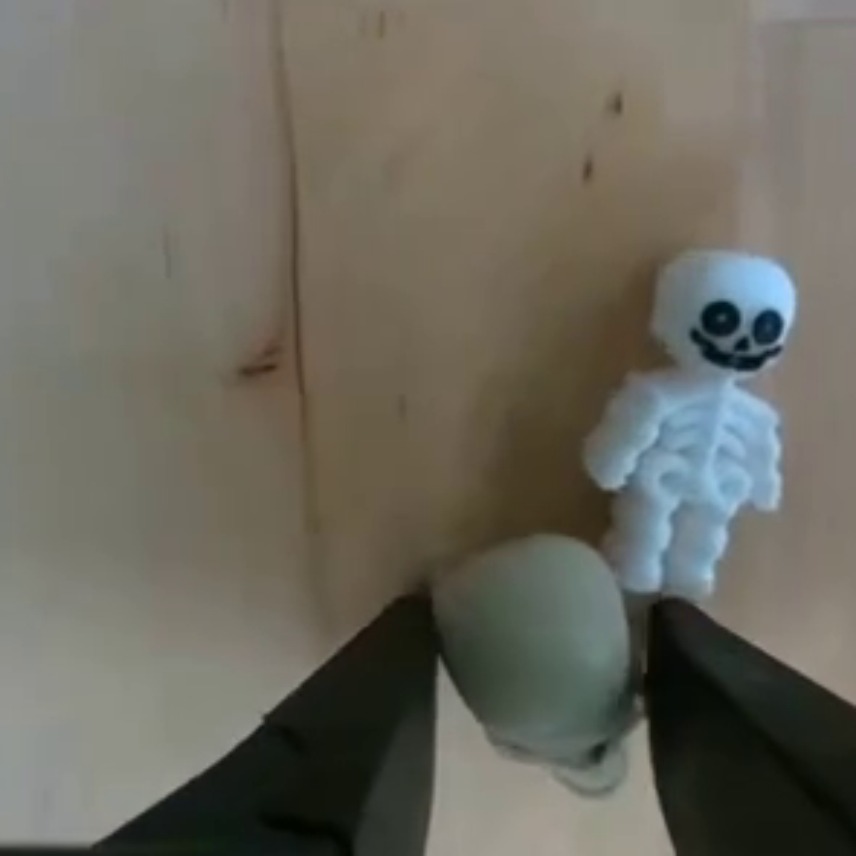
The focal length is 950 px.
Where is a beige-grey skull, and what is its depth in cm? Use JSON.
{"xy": [535, 668], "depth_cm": 9.3}
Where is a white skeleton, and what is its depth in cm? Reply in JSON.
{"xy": [700, 425], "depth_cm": 9.1}
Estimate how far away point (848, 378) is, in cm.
10.2
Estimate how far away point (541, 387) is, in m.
0.101
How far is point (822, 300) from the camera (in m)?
0.099
